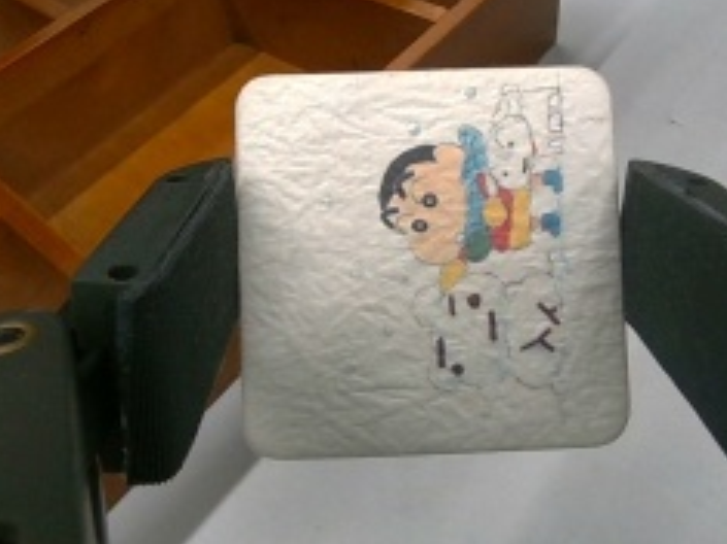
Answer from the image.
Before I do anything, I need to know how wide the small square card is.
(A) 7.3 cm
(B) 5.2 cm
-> (B) 5.2 cm
